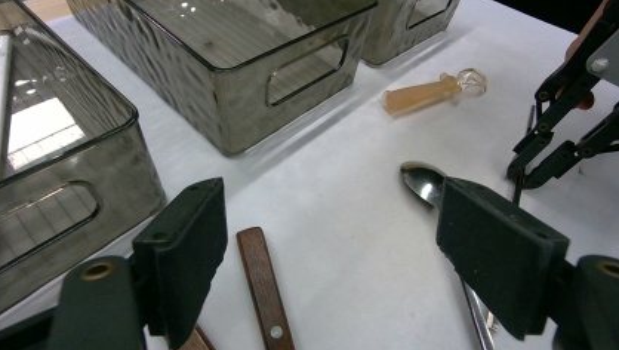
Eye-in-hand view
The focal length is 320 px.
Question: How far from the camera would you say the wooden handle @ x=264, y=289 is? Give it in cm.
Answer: 17.2cm

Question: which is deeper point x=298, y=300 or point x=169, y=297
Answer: point x=298, y=300

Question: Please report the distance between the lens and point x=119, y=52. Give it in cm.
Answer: 27.6cm

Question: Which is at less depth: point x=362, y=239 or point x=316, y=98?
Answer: point x=362, y=239

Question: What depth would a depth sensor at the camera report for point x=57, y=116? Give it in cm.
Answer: 23.5cm

